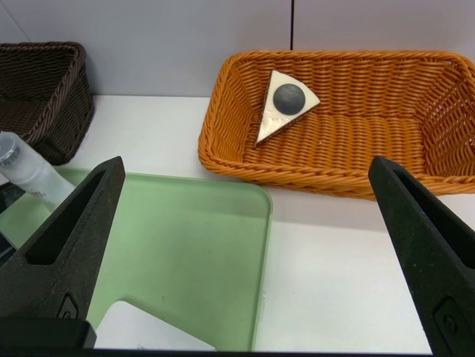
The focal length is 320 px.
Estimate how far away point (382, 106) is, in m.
0.430
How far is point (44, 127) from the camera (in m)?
0.407
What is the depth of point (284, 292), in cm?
34.5
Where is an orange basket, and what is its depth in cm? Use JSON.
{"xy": [403, 109], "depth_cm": 42.4}
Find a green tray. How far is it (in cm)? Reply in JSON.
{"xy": [185, 257], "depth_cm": 38.2}
